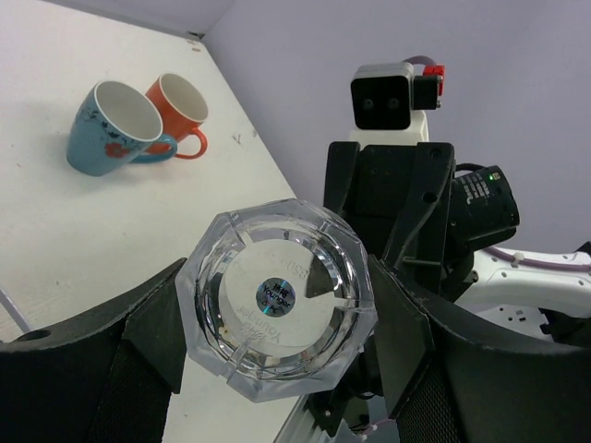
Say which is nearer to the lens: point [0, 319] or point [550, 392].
Point [550, 392].
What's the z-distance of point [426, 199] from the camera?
21.6 centimetres.
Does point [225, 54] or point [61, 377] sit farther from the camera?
Point [225, 54].
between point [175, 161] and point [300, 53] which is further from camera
Point [300, 53].
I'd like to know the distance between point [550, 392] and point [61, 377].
7.8 centimetres.
